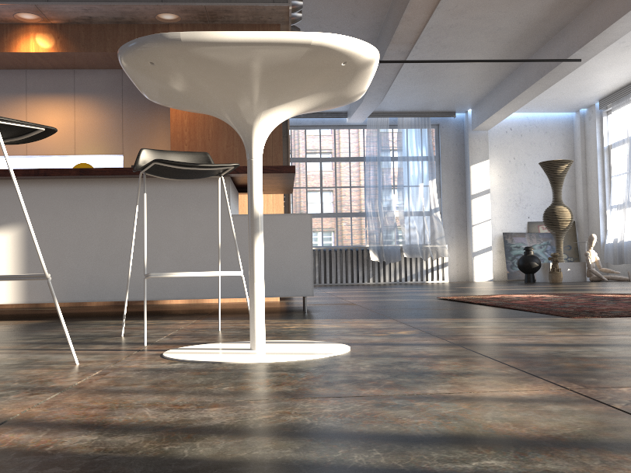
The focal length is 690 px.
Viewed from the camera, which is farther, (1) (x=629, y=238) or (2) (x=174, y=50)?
(1) (x=629, y=238)

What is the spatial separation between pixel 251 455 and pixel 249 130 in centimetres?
149

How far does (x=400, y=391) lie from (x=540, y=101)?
1492cm

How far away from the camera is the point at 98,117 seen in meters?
7.19

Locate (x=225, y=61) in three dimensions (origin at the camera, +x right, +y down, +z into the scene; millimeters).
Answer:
(-263, -512, 2025)

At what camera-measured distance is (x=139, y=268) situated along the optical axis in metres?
4.50

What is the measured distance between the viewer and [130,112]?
7.21 m

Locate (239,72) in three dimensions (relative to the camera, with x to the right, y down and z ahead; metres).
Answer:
(-0.23, -0.49, 2.08)

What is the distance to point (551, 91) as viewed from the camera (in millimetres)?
14342

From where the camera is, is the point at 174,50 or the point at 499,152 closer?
the point at 174,50

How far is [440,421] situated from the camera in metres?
1.16

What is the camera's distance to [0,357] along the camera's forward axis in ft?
7.58

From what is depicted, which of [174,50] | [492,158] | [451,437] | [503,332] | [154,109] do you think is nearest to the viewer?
[451,437]

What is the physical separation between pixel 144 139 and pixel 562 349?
583 centimetres

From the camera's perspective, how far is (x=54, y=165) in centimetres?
738

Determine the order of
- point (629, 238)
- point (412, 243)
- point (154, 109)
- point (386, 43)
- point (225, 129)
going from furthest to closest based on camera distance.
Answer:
1. point (412, 243)
2. point (629, 238)
3. point (386, 43)
4. point (154, 109)
5. point (225, 129)

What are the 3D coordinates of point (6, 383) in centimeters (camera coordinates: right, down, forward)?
(-77, 37, 173)

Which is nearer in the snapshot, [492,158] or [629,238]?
[629,238]

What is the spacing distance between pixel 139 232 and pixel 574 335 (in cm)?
290

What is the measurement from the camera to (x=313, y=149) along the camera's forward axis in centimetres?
1609

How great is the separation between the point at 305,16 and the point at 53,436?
951 cm

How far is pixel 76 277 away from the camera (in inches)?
176

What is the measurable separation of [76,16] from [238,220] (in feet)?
10.7
